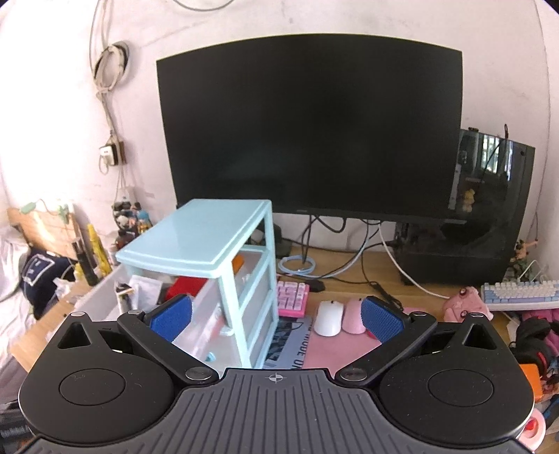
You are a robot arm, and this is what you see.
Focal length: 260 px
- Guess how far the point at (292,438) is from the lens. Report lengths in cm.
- The camera is 3.7 cm from the point at (292,438).
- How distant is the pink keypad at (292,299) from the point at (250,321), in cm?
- About 23.7 cm, straight-line.
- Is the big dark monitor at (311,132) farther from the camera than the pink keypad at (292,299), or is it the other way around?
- My answer is the pink keypad.
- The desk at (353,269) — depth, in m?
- It's 0.780 m away.
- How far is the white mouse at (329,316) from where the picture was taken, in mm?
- That's 572 mm.
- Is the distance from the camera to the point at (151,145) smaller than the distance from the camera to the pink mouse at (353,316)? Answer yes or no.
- no
